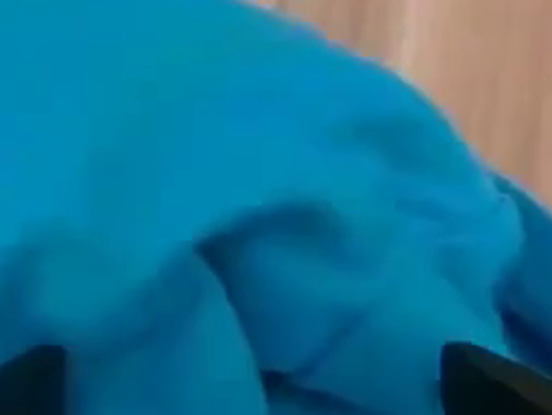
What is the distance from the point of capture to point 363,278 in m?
0.113

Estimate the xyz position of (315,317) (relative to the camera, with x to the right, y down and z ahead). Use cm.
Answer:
(0.6, 1.7, 11.0)

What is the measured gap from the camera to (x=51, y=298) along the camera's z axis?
9.7 centimetres

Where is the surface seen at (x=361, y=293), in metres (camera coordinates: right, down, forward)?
(0.013, 0.014, 0.112)

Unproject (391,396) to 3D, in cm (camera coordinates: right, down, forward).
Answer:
(1.8, 3.0, 11.3)

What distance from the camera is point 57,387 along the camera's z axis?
9.4cm

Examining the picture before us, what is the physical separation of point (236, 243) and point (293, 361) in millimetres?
21

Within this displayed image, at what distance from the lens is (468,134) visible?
181 millimetres

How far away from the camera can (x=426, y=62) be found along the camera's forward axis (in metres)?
0.189

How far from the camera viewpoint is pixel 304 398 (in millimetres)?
114

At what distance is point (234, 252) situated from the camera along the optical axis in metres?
0.108

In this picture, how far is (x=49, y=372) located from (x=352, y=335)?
47 mm

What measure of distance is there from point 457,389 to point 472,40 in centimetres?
11.6

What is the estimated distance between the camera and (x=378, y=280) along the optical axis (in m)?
0.114

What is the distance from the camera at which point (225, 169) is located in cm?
11.0

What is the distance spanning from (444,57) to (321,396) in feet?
0.355
